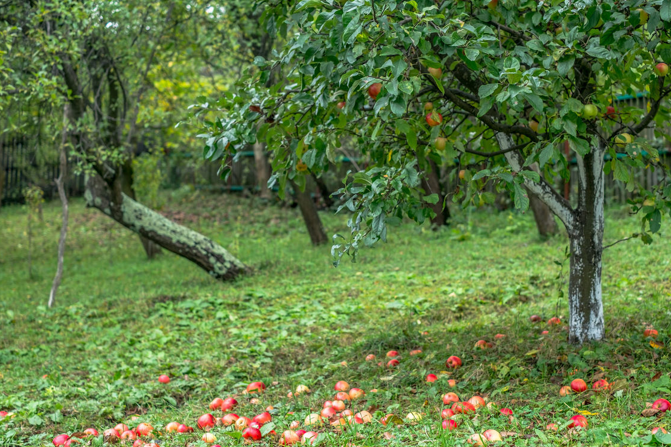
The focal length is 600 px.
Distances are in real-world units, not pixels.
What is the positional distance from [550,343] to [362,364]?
1316 millimetres

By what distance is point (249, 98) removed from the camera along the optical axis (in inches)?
148

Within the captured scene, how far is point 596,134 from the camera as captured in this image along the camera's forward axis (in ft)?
11.2

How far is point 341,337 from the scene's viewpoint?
527cm

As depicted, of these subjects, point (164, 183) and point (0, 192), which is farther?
point (164, 183)

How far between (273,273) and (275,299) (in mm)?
1548

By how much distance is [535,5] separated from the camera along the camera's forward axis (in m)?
3.17

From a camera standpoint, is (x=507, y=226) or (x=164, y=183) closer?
(x=507, y=226)

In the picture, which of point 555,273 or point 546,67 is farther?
point 555,273

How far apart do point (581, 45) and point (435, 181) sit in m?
8.39

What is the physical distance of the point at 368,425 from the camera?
3.17 metres

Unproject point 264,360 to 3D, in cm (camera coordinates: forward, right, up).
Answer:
(488, -57, -110)

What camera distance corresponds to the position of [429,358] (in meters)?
4.26

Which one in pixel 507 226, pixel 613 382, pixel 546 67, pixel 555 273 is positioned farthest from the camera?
pixel 507 226

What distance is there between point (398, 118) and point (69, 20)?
539 centimetres

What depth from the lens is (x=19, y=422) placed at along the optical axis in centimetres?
396

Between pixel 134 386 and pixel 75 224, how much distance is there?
12.3m

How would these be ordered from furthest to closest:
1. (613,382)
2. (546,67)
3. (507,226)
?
(507,226), (613,382), (546,67)

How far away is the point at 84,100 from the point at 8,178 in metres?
11.8

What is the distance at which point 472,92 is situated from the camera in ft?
12.1

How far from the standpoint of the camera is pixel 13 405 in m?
4.19

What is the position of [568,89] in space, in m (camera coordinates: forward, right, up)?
(3.58, 1.39, 0.80)

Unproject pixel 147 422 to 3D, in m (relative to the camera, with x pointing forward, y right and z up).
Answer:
(3.73, -1.15, -1.23)
